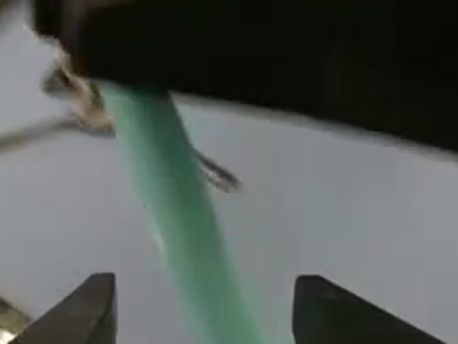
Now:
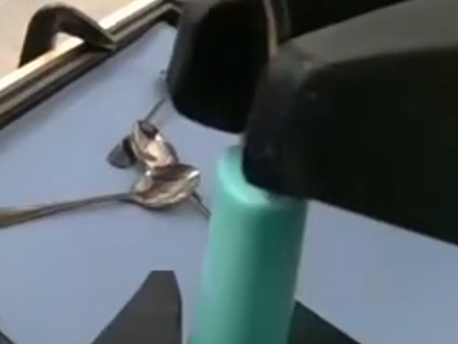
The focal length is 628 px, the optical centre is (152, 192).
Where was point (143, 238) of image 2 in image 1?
[90, 160]
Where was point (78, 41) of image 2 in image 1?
out of view
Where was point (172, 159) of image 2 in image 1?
hidden
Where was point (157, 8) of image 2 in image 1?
out of view
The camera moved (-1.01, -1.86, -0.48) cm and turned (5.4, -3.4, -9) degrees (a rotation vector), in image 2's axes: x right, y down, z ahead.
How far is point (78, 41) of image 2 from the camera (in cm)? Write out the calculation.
In image 1: out of view, so can't triangulate
Depth ≈ 58.6 cm
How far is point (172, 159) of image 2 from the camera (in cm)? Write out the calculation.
In image 1: hidden, so can't triangulate
Depth ≈ 49.5 cm
